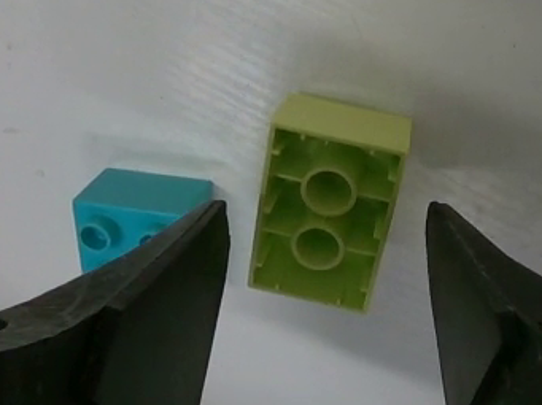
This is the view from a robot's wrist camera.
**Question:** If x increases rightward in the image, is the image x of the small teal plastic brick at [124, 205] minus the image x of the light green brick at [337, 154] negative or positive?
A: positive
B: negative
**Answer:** B

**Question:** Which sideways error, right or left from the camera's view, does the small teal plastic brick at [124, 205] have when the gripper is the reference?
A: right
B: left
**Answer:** B

